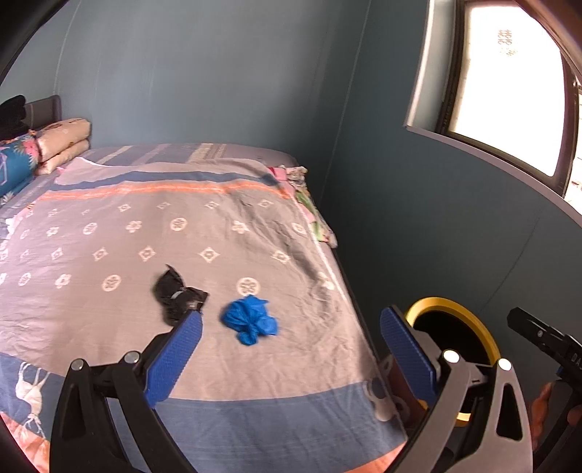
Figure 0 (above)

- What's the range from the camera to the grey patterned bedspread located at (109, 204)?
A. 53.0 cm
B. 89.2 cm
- A. 53.0 cm
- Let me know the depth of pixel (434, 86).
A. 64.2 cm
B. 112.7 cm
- A. 64.2 cm
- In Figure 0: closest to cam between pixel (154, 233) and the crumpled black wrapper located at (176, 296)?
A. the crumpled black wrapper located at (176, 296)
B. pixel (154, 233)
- A. the crumpled black wrapper located at (176, 296)
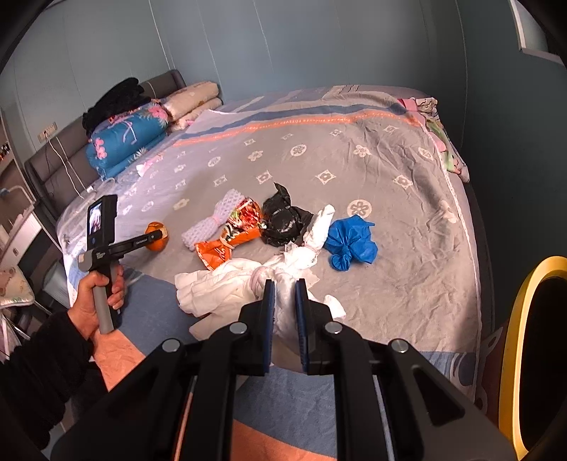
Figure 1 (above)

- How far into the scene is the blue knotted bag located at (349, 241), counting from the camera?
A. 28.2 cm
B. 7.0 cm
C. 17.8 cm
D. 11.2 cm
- A. 28.2 cm
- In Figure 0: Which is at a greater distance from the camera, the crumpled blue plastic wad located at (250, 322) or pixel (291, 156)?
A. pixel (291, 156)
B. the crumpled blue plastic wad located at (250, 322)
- A. pixel (291, 156)
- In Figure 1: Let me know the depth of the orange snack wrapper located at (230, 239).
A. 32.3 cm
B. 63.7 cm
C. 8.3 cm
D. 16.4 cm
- A. 32.3 cm
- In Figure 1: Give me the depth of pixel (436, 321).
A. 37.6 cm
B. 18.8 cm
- B. 18.8 cm
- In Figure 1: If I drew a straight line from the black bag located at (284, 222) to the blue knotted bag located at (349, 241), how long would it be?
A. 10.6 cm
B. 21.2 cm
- A. 10.6 cm
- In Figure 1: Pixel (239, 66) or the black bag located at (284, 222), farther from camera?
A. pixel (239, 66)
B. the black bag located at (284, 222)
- A. pixel (239, 66)
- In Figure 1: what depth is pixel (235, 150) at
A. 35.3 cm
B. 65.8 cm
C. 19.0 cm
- B. 65.8 cm
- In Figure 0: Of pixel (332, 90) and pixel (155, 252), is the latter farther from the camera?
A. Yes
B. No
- B. No
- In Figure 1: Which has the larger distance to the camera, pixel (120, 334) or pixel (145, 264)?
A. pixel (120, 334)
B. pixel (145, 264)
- B. pixel (145, 264)
